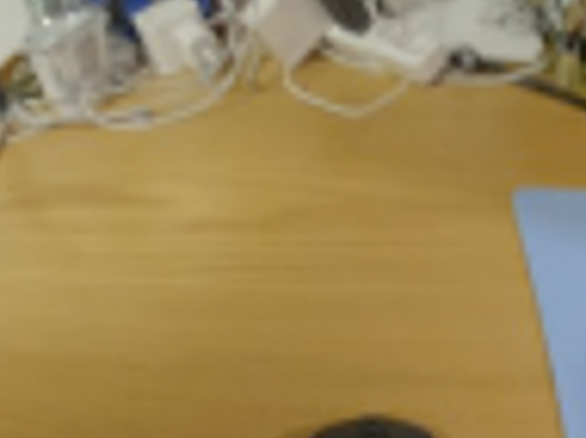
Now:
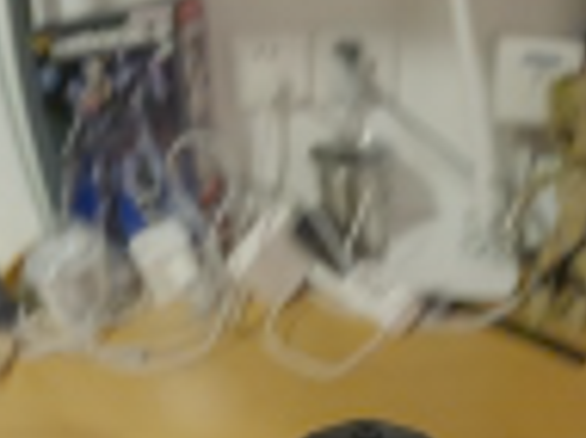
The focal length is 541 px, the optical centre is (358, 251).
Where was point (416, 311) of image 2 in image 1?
[441, 63]
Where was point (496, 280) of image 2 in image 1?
[520, 47]
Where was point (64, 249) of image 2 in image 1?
[65, 23]
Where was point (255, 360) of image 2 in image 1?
[272, 109]
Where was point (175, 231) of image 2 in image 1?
[183, 1]
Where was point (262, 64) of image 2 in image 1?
out of view
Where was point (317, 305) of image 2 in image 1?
[335, 61]
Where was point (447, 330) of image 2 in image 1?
[474, 82]
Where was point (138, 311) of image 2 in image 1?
[142, 78]
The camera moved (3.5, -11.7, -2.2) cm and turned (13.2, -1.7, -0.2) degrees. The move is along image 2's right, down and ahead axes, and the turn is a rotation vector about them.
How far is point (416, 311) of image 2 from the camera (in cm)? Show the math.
In image 1: (441, 63)
Lens distortion: too large to triangulate
Depth ≈ 51.5 cm
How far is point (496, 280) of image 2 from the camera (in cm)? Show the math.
In image 1: (520, 47)
Lens distortion: too large to triangulate
Depth ≈ 55.1 cm
